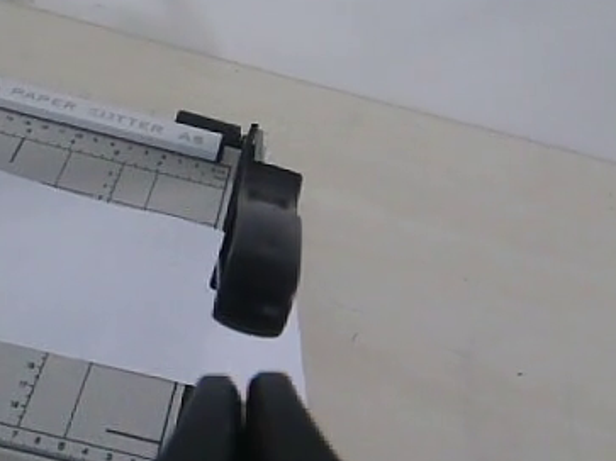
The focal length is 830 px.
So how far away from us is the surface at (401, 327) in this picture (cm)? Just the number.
48.0

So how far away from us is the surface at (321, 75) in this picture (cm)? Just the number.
62.2

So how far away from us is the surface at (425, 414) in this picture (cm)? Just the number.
44.4

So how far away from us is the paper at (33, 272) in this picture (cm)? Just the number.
39.8

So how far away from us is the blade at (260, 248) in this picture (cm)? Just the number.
20.3

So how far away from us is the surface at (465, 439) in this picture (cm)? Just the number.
43.9

